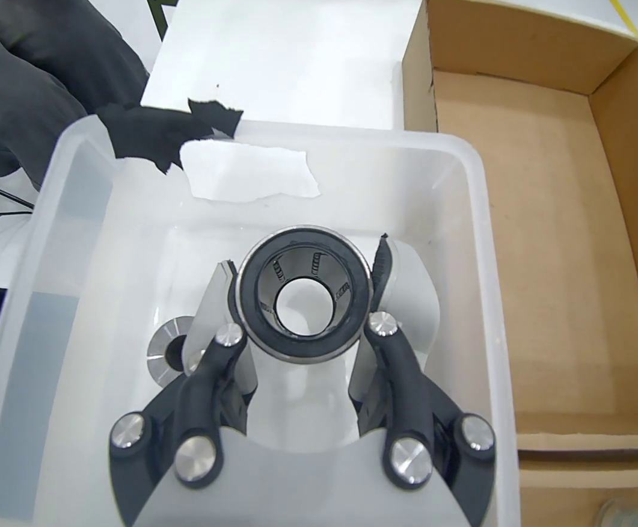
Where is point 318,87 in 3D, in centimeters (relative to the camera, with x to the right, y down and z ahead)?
(-0.3, -16.9, 27.2)

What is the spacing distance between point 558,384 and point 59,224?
0.315 metres

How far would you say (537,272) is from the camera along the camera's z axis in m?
0.222

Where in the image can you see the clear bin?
(470,255)

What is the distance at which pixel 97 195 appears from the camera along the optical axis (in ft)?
0.472

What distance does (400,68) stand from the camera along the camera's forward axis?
11.16 inches

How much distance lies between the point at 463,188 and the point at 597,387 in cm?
19.7

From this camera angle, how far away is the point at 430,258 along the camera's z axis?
0.164 meters

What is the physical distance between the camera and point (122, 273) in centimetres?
19.1

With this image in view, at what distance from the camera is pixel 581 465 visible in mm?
129

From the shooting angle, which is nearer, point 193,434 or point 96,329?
point 193,434

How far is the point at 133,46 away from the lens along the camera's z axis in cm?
107.6

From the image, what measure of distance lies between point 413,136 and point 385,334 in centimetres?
9.9

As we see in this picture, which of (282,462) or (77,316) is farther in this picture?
(77,316)

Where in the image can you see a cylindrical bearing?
[326, 268]

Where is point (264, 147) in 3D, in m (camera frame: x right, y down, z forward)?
(-0.028, -0.057, 0.140)

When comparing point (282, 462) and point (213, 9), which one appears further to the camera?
point (213, 9)

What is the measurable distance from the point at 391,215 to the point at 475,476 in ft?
0.526

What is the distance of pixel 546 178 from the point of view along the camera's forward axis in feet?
0.816
